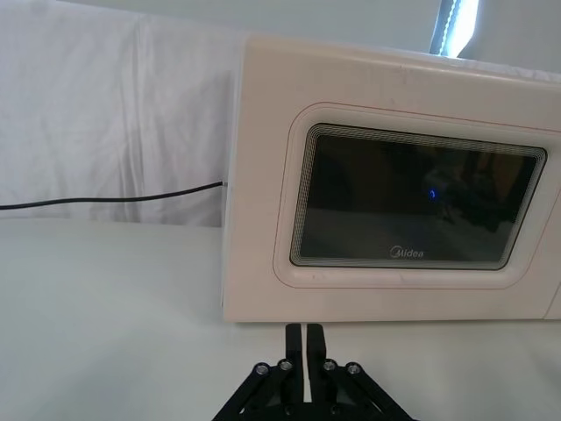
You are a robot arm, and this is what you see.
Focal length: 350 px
Measured from the camera, the surface at [436, 381] is 29.4 centimetres away.
The surface at [436, 381] and the surface at [455, 87] are 24.3 centimetres apart.
Between the surface at [414, 56] and the surface at [29, 36], the distance is 52.2 centimetres.
